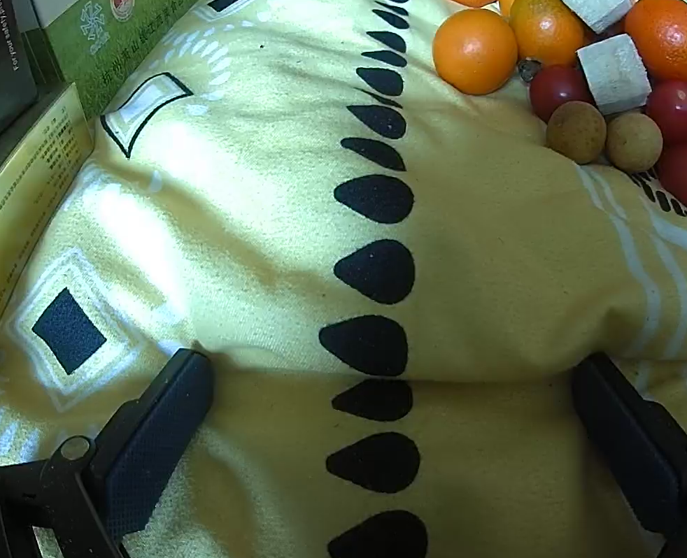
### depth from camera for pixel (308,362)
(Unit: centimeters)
8.9 centimeters.

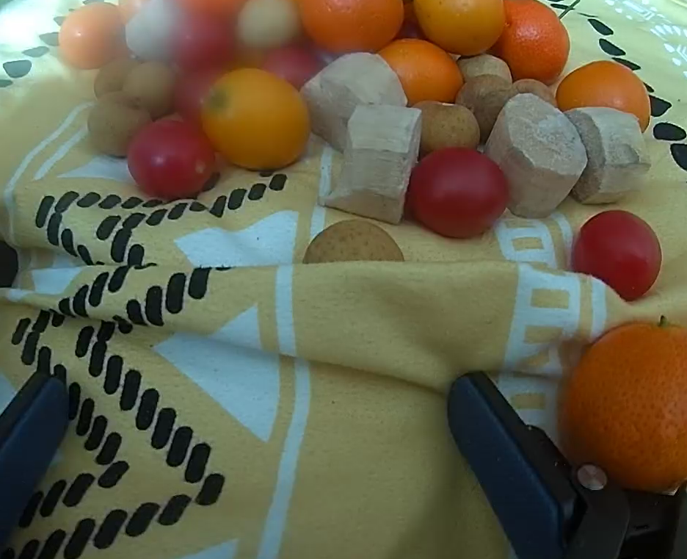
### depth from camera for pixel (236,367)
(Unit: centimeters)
9.8 centimeters.

